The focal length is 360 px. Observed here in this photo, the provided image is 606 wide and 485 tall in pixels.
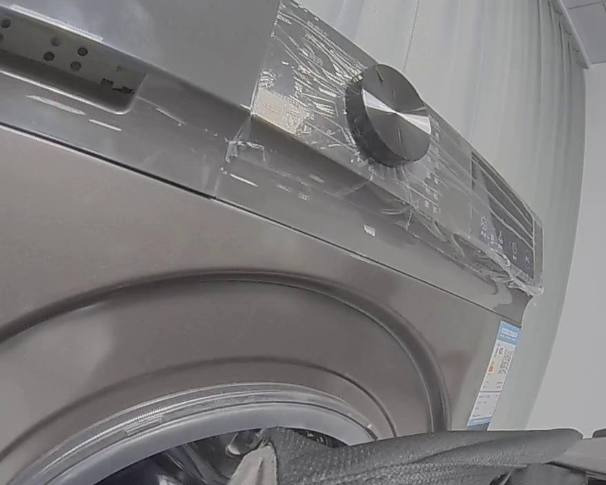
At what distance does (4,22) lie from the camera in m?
0.096

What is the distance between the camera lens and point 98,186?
0.130 metres

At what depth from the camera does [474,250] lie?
274mm

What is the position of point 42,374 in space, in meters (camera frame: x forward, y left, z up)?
(0.129, 0.116, -0.058)

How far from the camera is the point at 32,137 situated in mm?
114

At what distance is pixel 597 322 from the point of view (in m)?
1.764

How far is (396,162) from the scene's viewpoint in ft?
0.661

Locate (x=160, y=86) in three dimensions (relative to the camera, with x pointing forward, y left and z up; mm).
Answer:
(134, 58, 65)

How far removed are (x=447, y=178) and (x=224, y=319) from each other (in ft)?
0.615

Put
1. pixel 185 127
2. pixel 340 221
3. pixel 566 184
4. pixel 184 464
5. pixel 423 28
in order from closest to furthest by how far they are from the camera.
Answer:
1. pixel 185 127
2. pixel 340 221
3. pixel 184 464
4. pixel 423 28
5. pixel 566 184

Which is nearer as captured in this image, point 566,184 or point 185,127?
point 185,127

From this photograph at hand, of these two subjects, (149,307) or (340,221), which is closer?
(149,307)

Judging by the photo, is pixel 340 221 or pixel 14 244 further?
pixel 340 221

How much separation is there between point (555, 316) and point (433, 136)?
2.246m

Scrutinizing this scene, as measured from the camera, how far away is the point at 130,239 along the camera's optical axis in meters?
0.140

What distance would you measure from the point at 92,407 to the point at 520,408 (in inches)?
91.00

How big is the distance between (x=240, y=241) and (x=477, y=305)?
0.775 ft

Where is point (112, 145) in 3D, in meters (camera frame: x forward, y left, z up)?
(0.131, 0.076, 0.040)

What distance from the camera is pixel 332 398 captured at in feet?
0.735

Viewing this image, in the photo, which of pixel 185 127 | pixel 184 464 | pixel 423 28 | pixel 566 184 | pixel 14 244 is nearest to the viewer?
pixel 14 244

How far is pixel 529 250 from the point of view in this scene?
35.2cm

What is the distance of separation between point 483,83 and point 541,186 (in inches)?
27.34

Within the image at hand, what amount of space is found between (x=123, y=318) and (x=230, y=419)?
8.0cm
